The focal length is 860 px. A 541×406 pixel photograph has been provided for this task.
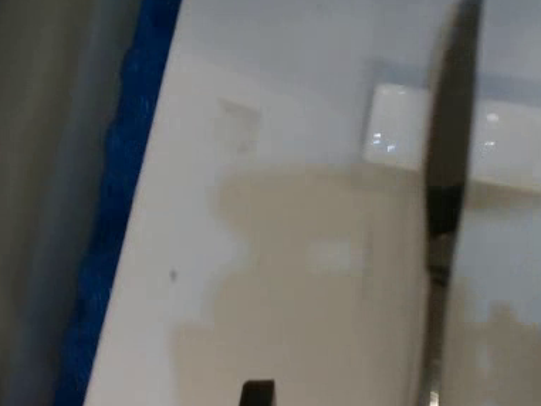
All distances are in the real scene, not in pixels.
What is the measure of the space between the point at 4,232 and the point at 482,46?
1.391 feet

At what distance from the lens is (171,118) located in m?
0.370

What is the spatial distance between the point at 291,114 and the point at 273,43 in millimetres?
30

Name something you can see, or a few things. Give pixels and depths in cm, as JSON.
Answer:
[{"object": "knife", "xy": [440, 270], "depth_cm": 33.0}]

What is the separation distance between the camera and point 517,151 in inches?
12.25

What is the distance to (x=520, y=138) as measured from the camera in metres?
0.311

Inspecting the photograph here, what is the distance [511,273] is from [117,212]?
1.196 ft

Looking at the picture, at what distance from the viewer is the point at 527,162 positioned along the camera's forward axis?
12.20 inches

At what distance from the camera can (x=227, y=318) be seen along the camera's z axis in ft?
1.194

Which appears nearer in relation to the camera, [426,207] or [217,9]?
[426,207]

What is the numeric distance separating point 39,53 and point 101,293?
0.173 m

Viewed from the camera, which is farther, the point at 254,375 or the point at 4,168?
the point at 4,168

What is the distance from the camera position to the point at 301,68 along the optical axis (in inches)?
13.85

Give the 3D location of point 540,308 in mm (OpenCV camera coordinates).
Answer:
(103, 41, 324)

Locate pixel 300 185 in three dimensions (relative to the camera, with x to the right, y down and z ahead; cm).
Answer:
(1.2, -0.7, 35.3)

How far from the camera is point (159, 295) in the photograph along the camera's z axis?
37.4 cm

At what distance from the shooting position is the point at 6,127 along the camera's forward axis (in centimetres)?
60.1

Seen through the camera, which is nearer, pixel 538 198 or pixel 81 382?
pixel 538 198
